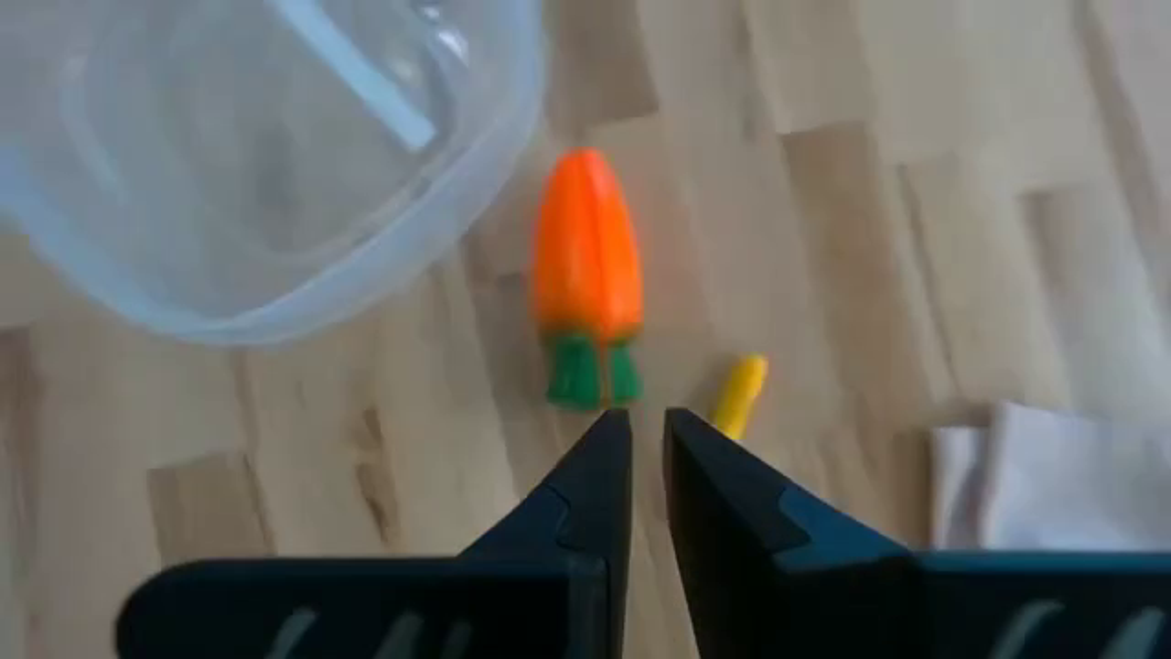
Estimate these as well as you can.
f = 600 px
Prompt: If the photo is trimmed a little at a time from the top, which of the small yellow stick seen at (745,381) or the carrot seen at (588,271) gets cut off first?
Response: The carrot

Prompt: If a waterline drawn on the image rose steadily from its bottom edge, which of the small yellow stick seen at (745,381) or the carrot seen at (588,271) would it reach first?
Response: The small yellow stick

